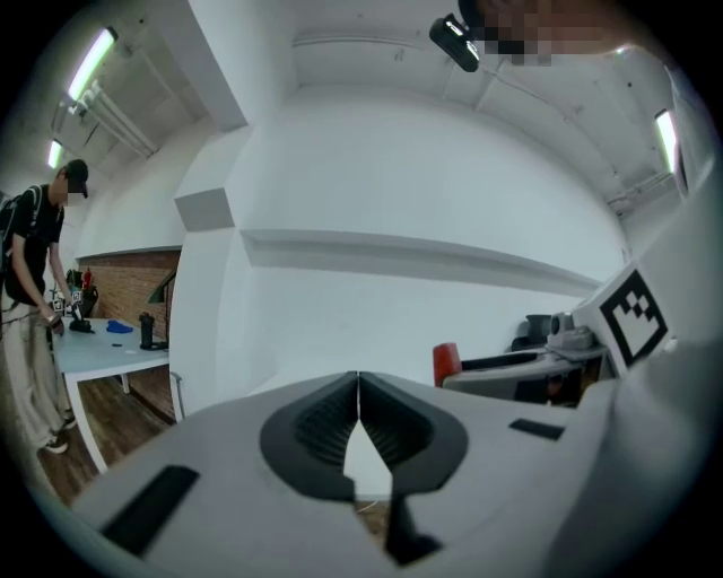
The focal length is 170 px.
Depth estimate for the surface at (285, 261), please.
Roughly 0.891 metres.
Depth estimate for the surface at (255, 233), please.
Roughly 0.787 metres.
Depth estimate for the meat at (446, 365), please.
Roughly 0.122 metres.
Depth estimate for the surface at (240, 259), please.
Roughly 0.786 metres.
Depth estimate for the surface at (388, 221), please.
Roughly 0.761 metres.
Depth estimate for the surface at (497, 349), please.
Roughly 0.846 metres.
